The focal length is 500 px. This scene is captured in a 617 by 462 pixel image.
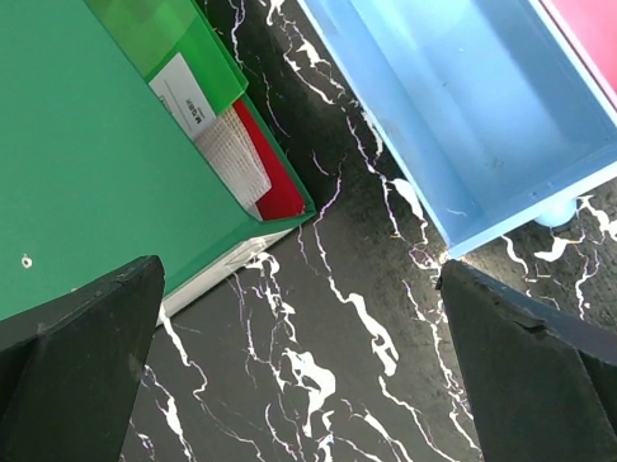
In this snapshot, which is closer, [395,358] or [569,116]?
[569,116]

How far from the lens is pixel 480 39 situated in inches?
9.49

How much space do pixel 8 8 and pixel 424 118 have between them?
20.9 centimetres

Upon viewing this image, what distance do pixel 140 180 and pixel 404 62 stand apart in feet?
0.486

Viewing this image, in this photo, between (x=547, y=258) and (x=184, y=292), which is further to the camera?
(x=184, y=292)

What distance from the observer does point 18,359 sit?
0.077m

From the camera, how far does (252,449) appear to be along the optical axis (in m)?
0.346

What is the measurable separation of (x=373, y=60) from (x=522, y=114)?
7.8 centimetres

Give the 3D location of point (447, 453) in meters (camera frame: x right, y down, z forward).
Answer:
(0.079, 0.127, 0.287)

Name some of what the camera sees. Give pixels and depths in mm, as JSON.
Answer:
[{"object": "green box", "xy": [14, 113], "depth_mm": 245}, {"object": "end light blue bin", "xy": [446, 61], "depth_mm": 249}, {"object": "bare mat", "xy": [301, 394], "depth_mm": 322}]

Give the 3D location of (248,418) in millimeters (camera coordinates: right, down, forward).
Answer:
(-41, 127, 343)

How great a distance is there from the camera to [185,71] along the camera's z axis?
29.8 centimetres

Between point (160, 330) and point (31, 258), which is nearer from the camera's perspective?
point (31, 258)

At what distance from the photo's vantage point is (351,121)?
0.280 m

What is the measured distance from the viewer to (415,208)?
0.894 ft

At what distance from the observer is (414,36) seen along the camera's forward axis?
25.4 cm

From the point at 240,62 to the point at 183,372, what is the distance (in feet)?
0.722

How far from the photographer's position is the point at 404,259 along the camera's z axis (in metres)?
0.280
